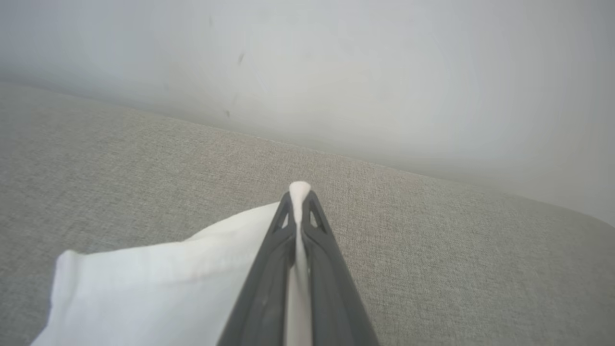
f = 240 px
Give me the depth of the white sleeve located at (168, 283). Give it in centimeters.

Looks like 12 cm.

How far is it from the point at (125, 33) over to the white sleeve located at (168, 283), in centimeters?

My estimate is 34 cm.

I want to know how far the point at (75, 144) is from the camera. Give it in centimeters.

Approximately 17 cm.

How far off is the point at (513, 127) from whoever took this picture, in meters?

Looks like 0.28 m.

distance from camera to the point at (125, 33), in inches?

Estimated at 11 in.

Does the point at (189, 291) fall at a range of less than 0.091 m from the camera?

No

